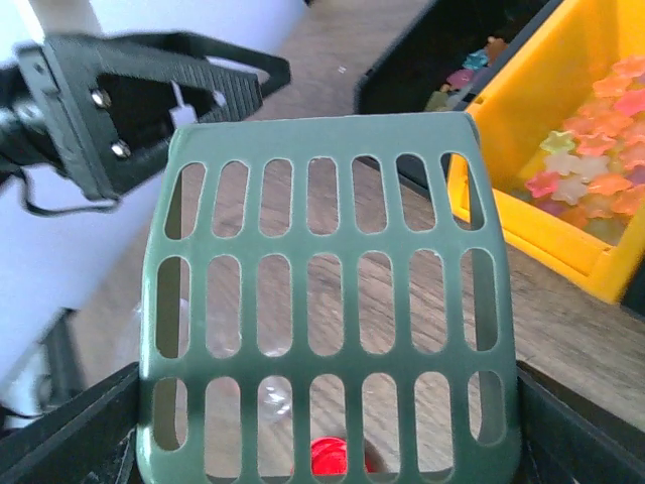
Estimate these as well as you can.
(1) How far does the point at (498, 254) lie from the point of view of this shot? (Unit: mm)
Solution: 102
(2) How far does the point at (510, 16) lie from the point of view of this shot? (Unit: mm)
Solution: 328
(3) How far does the point at (563, 73) lie from the point of view of this shot? (Unit: mm)
Solution: 260
(4) How far does the point at (584, 104) lie from the point of view of this shot? (Unit: mm)
Solution: 282
